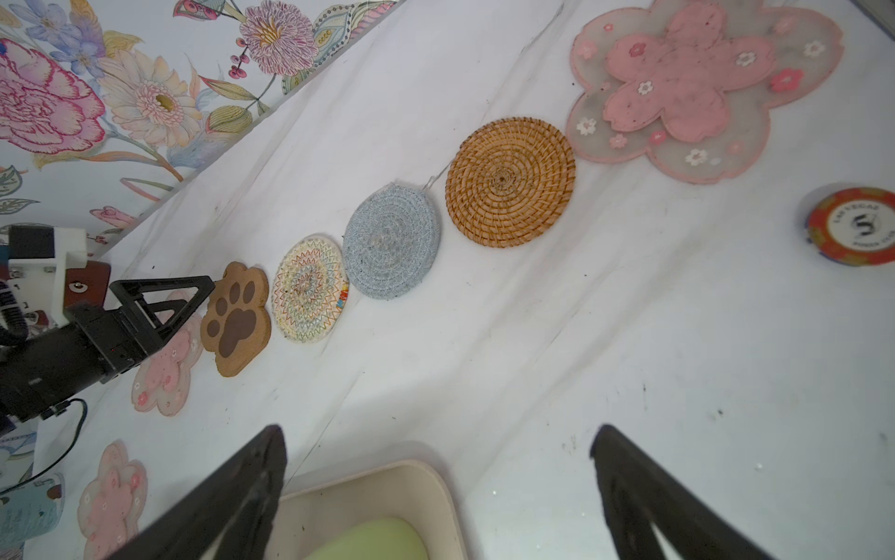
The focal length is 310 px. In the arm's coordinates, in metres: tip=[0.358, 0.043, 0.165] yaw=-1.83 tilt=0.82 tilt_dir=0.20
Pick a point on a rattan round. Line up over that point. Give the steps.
Rattan round: pixel (511, 182)
Spot straight below the gripper: (521, 388)
Offset right in the picture ~ 0.003 m
Offset up in the picture ~ 0.151 m
Picture right, in the arm's axes = (cos(yaw), sin(yaw)) = (cos(-1.83), sin(-1.83)) = (-0.256, -0.967)
Picture up, in the arm's axes = (-sin(yaw), cos(yaw)) = (0.967, -0.256)
Move = offset right * picture right + offset up * picture up = 0.003 * (-0.256, -0.967) + 0.151 * (0.967, -0.256) = (0.145, -0.042) m
New position = tip + move = (0.358, 0.043) + (0.145, -0.042) = (0.503, 0.001) m
Length of the move = sqrt(0.145**2 + (-0.042)**2) = 0.151 m
Lined up before moving (within 0.02 m)? 0.151 >= 0.02, so no
